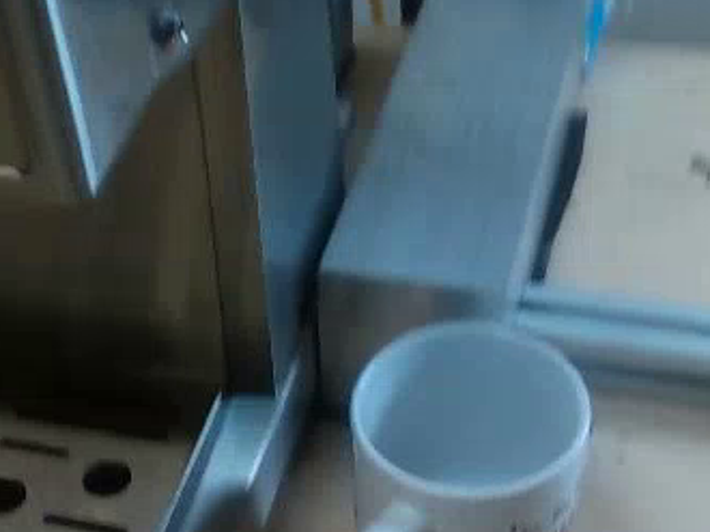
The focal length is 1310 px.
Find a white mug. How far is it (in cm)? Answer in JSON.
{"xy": [470, 408], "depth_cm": 49.8}
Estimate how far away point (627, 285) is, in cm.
62.5
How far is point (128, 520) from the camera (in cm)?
48.5
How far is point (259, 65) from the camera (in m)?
0.440
